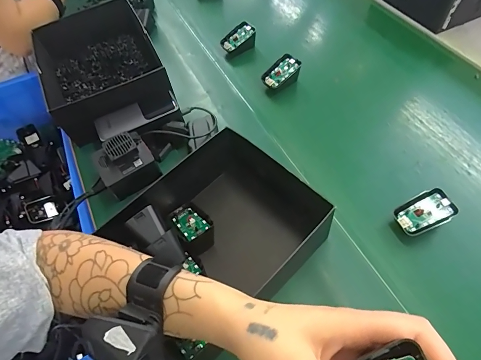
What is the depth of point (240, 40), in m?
0.651
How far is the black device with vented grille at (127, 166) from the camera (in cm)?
49.3
